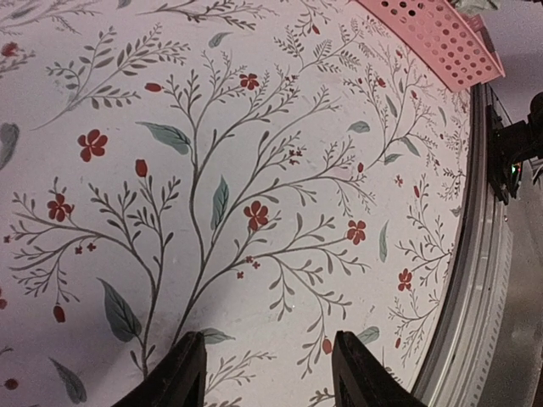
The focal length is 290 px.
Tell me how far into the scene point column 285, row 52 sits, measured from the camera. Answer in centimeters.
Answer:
19.9 centimeters
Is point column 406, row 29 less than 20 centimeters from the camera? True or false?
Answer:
false
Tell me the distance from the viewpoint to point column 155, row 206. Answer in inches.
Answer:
5.3 inches
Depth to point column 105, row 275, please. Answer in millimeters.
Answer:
117 millimeters
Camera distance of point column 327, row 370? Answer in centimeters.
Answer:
15.5 centimeters
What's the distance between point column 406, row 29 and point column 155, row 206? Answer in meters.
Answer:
0.339 meters
